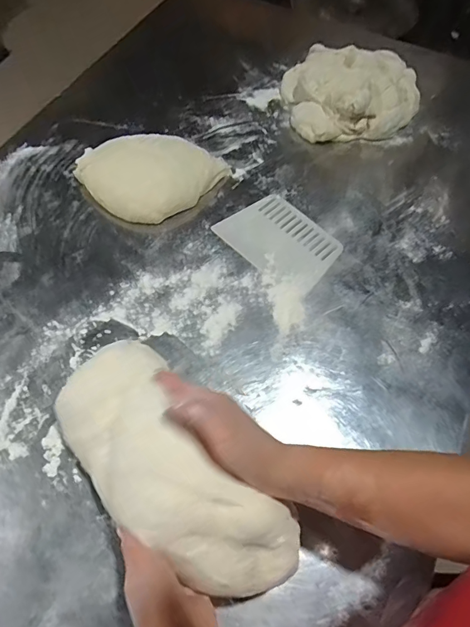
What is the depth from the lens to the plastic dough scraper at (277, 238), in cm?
63.2
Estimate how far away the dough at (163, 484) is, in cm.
36.7
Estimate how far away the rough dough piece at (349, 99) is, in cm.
67.8
